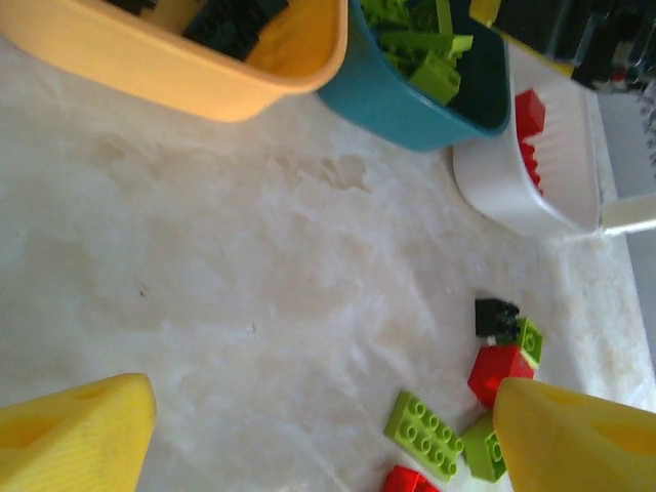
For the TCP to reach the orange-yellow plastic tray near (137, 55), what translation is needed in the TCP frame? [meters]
0.072 m left, 0.071 m up and 0.100 m forward in the hand's frame.
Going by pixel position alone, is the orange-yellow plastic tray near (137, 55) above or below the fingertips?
In the image, the orange-yellow plastic tray near (137, 55) is above the fingertips.
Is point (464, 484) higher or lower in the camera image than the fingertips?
Point (464, 484) is lower in the camera image.
